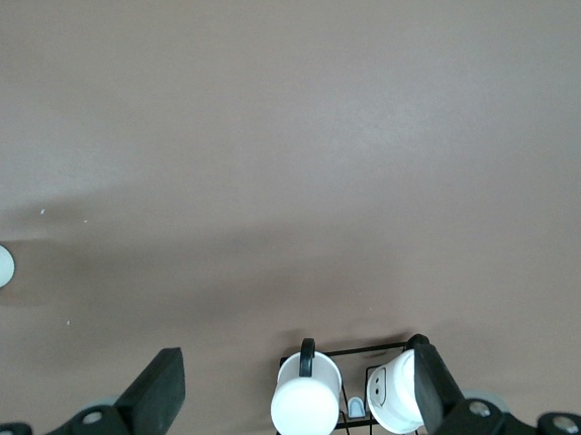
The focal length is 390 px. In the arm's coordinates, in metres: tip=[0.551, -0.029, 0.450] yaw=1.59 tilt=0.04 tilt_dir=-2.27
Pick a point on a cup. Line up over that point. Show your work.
Cup: pixel (308, 383)
Where the gripper would land: (324, 222)
Gap right in the picture ≈ -0.020 m
Gap up in the picture ≈ -0.190 m
Picture right, in the arm's axes = (cos(yaw), sin(yaw)) = (cos(1.59), sin(1.59)) = (-0.019, 1.000)
Picture up, in the arm's axes = (-sin(yaw), cos(yaw)) = (-1.000, -0.019)
Move = gap right · picture right + gap up · picture up = -0.020 · (-0.019, 1.000) + (-0.190) · (-1.000, -0.019) = (0.190, -0.016) m
New position = tip + move = (0.551, -0.029) + (0.190, -0.016) = (0.741, -0.045) m
Distance to move = √(0.190² + (-0.016)²) = 0.191 m
Lined up already (within 0.02 m)? 0.191 ≥ 0.02, so no
